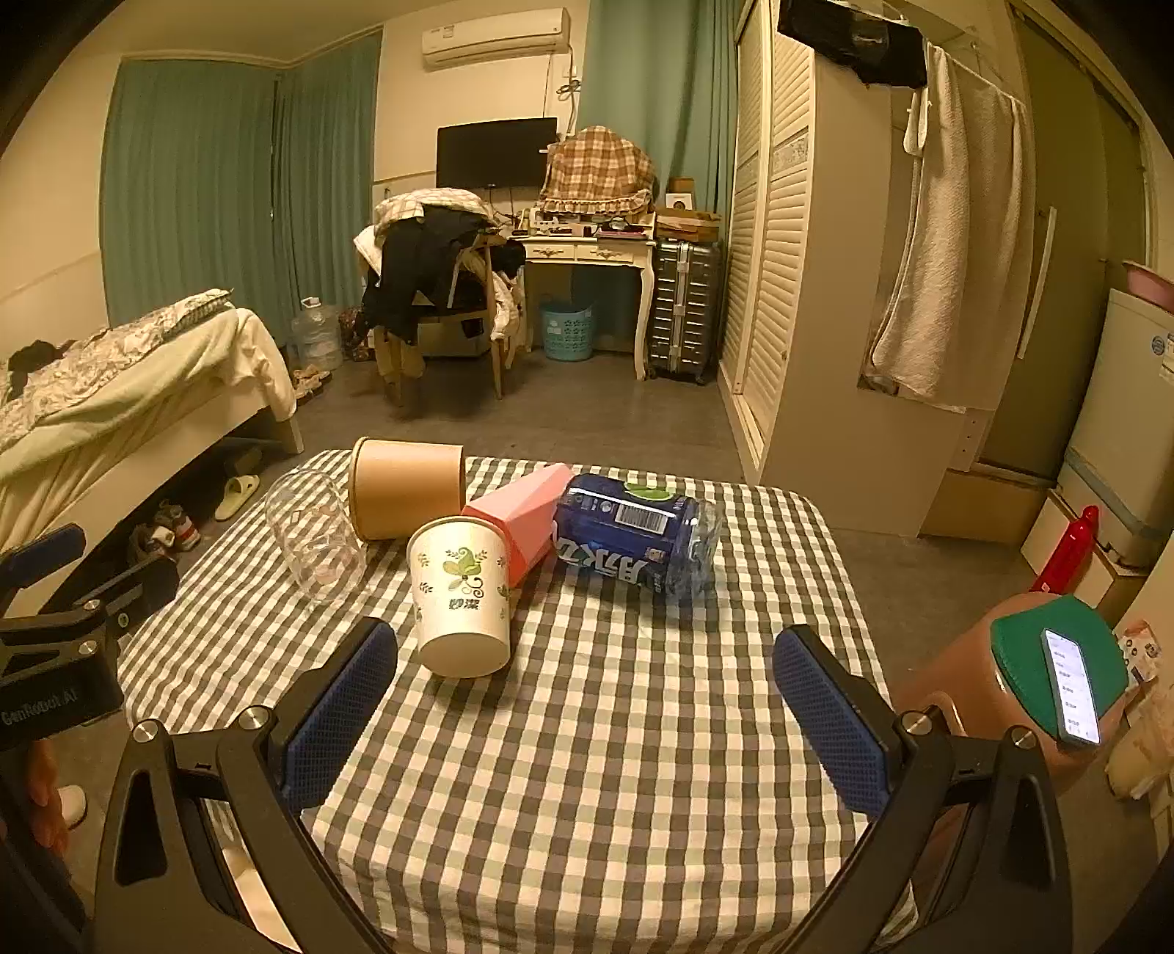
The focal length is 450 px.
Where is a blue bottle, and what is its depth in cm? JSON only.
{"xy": [637, 534], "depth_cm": 29.0}
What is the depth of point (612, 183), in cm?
194.9
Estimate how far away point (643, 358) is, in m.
2.180
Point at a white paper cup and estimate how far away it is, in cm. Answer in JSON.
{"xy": [458, 558], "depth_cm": 25.3}
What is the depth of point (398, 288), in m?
1.361
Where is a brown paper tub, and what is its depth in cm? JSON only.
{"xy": [401, 485], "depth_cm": 31.8}
